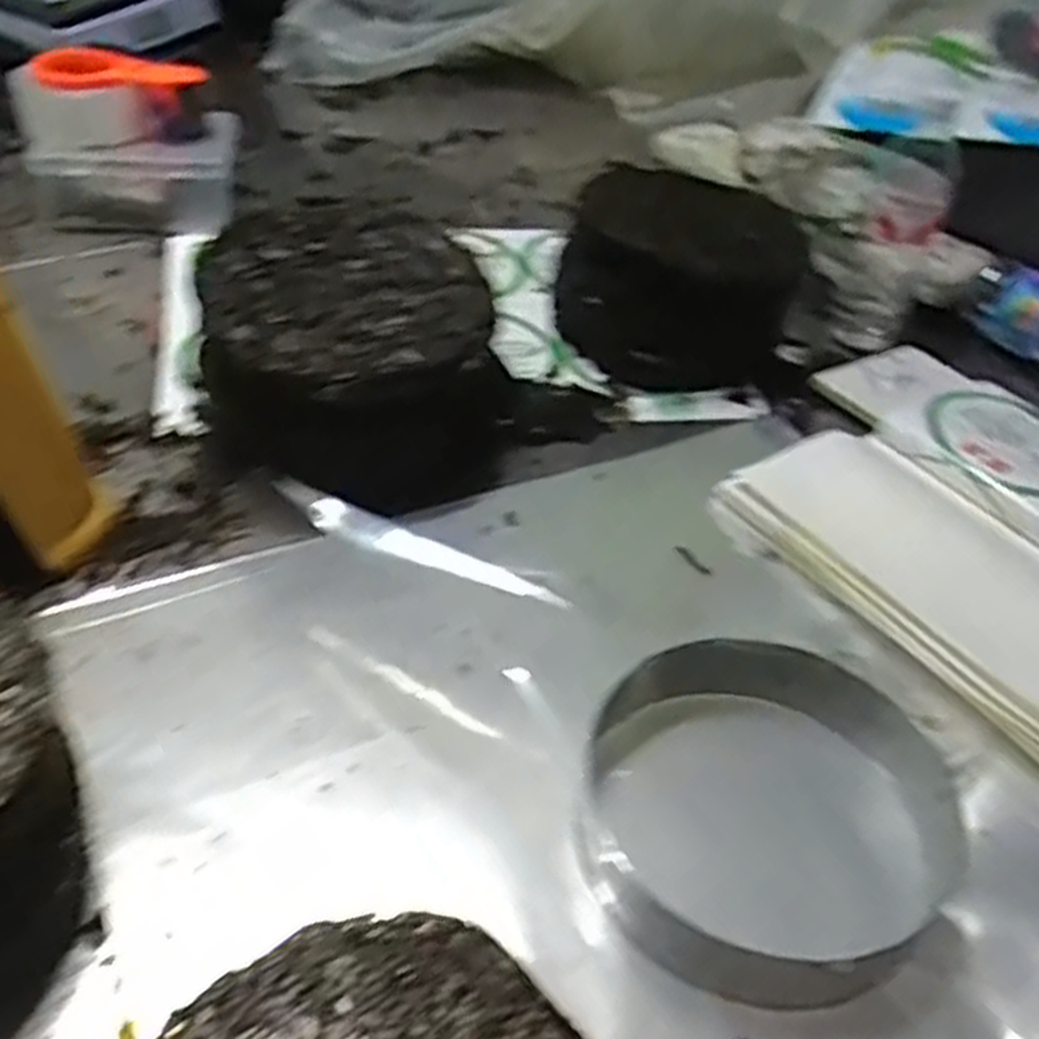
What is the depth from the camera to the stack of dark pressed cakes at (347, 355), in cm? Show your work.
Edge pixels: (359, 204), (359, 505)
True size across the line of sight ≈ 22.1 cm
Size in the image = 505 − 204 = 301 px
Focal length ≈ 1020 px
Depth = focal length × true size / size in the image = 1020 × 22.1 / 301 = 74.9 cm
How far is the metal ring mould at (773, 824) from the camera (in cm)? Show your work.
Edge pixels: (575, 833), (966, 833)
True size across the line of sight ≈ 20.1 cm
Size in the image = 966 − 575 = 391 px
Depth = focal length × true size / size in the image = 1020 × 20.1 / 391 = 52.4 cm
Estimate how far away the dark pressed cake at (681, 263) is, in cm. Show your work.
Edge pixels: (562, 253), (786, 314)
True size across the line of sight ≈ 20.4 cm
Size in the image = √((786 − 562)² + (314 − 253)²) = 232 px
Depth = focal length × true size / size in the image = 1020 × 20.4 / 232 = 89.7 cm
